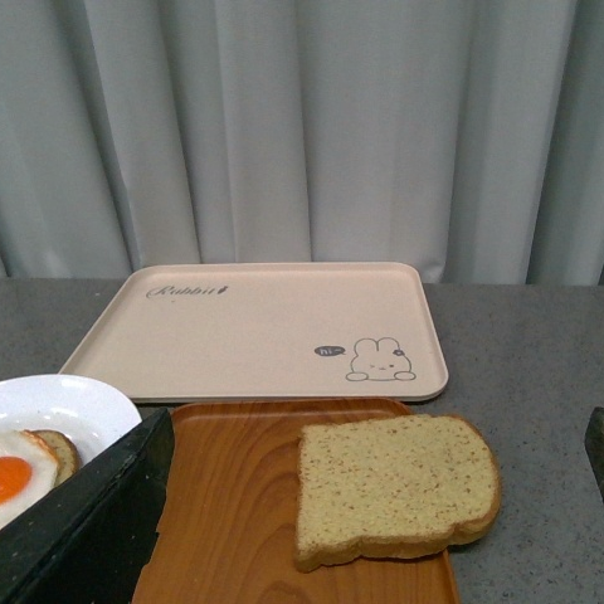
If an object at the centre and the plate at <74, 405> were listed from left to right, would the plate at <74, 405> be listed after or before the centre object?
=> Before.
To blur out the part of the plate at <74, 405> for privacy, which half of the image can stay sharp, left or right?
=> Right.
